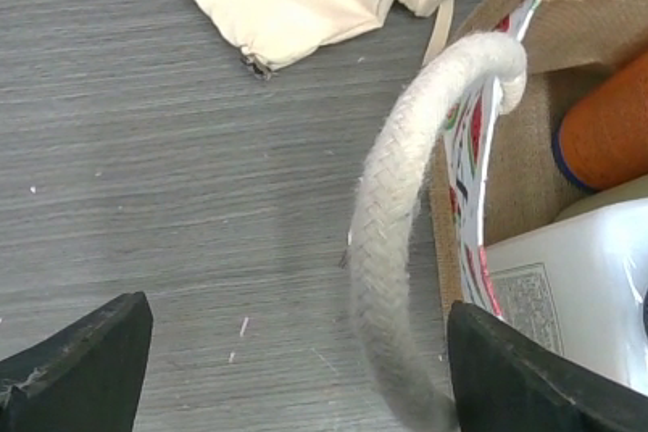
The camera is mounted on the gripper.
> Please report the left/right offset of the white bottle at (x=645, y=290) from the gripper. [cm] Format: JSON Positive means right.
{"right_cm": 10.1}
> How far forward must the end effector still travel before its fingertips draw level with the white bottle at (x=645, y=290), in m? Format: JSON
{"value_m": 0.024}
